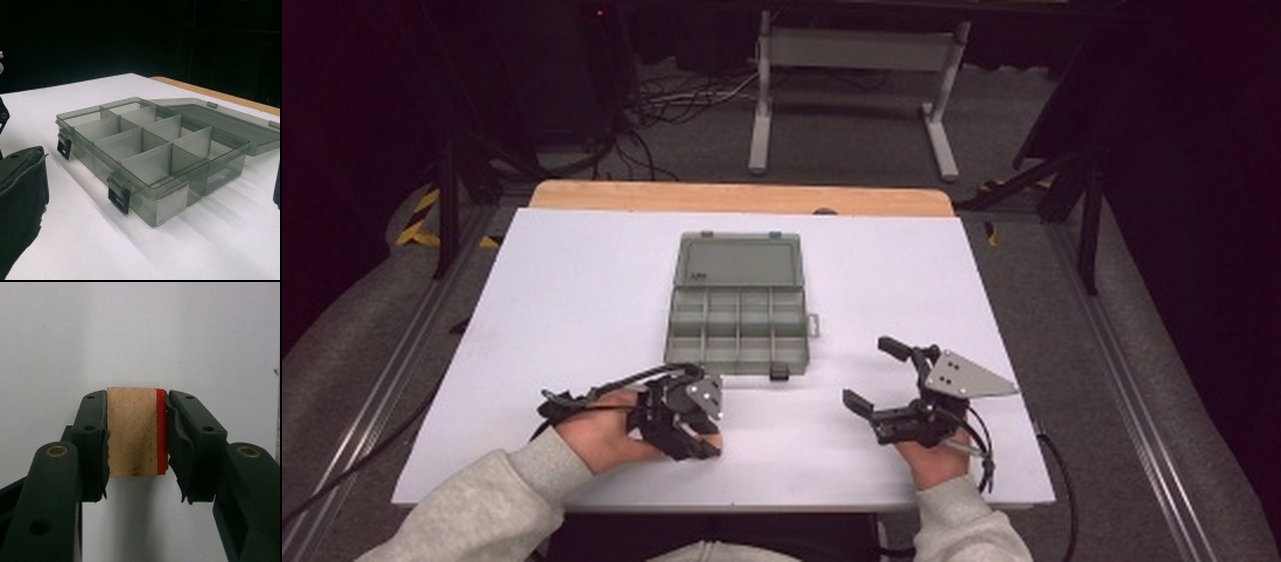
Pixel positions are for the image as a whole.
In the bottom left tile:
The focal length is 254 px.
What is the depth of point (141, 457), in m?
0.096
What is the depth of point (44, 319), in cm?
11.8
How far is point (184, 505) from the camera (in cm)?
11.9
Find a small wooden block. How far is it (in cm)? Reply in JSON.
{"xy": [133, 433], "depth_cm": 9.5}
